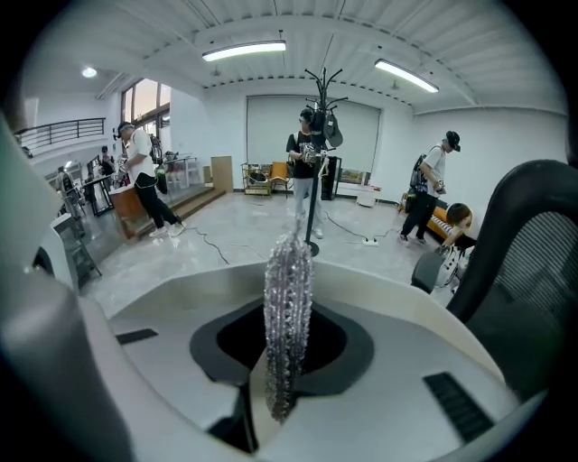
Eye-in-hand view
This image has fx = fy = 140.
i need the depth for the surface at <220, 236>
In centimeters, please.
170 cm.
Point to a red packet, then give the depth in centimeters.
Not in frame.
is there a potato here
No.
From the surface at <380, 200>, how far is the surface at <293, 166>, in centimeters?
320 cm.
